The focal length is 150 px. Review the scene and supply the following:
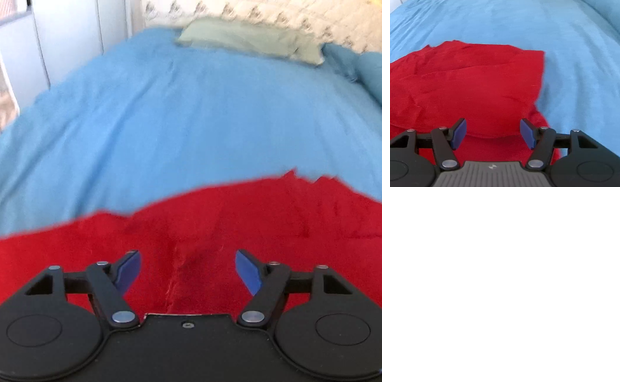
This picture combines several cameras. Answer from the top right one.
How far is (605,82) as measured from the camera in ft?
0.79

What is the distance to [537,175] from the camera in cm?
5.2

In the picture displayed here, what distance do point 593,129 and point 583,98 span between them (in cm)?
5.9

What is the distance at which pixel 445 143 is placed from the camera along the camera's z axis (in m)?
0.07

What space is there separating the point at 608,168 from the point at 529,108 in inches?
5.36

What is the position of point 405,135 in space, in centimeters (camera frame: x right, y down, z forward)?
(-6.2, 2.7, 7.5)

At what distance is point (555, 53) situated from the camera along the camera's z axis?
0.30 metres

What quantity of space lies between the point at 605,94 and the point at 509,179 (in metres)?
0.25

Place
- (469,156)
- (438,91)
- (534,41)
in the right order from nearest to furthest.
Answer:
(469,156) < (438,91) < (534,41)

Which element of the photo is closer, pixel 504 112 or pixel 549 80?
pixel 504 112

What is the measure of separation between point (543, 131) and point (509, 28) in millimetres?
334

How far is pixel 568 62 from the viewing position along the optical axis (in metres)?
0.28

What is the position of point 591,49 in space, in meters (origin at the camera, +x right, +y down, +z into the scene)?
(0.209, -0.102, 0.296)

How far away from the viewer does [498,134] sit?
6.53 inches

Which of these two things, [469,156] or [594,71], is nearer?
[469,156]

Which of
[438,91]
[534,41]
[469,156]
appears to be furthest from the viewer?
[534,41]

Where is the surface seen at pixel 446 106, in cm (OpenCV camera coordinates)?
(-8.2, 1.9, 19.6)

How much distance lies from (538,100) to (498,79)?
70mm

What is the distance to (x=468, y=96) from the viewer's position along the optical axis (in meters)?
0.20

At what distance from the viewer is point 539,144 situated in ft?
0.26

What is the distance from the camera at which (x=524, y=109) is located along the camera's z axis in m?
0.18

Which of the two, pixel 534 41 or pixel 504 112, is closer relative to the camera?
pixel 504 112

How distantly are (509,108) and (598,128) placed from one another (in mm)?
145
